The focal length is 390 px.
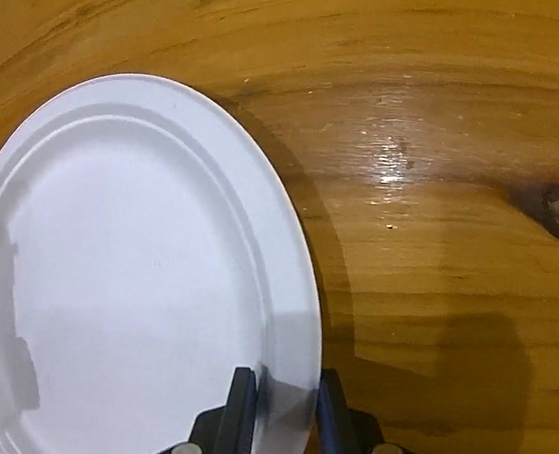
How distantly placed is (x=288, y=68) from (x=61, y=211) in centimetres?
12.2

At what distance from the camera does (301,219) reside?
0.135 m

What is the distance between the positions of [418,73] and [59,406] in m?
0.222

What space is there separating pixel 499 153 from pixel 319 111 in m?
0.067

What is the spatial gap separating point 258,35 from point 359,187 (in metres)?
0.080

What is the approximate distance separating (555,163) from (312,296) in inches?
3.94

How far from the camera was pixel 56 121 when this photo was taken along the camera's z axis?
155 millimetres

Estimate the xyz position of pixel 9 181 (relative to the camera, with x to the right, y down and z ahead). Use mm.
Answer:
(-145, -30, 169)

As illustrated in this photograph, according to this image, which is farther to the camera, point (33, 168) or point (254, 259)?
point (33, 168)

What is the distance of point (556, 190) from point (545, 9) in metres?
0.084

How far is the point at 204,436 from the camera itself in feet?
0.280

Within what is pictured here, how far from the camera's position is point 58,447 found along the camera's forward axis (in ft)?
0.508

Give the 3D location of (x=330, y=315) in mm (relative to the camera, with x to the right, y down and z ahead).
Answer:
(18, 30, 129)

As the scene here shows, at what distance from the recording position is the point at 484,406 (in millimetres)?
109

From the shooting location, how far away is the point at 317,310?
11.2 centimetres

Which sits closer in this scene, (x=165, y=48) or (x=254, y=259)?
(x=254, y=259)

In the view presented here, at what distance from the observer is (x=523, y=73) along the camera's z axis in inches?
4.59

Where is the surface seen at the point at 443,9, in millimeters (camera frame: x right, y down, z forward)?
(65, -91, 128)

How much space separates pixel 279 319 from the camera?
0.115 m

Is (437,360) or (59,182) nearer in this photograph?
(437,360)

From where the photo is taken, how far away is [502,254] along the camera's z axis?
11.4 cm
